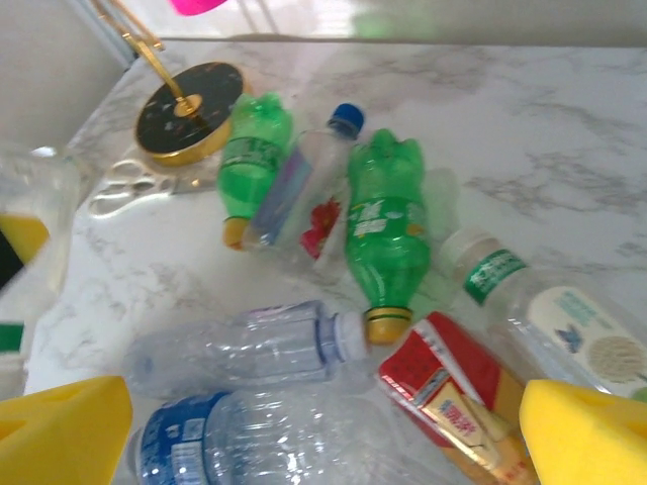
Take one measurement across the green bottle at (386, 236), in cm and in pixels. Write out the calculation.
Real span: about 5.5 cm
Edge pixels: (347, 236), (427, 236)
Apparent span = 427 - 347 = 80 px
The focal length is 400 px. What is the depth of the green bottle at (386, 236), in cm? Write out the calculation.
Depth = focal length * real span / apparent span = 400 * 5.5 / 80 = 27.5 cm
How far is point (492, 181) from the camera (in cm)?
32.3
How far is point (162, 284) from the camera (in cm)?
38.3
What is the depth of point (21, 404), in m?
0.075
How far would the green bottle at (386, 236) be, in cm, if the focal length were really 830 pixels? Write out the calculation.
Depth = focal length * real span / apparent span = 830 * 5.5 / 80 = 57.1 cm
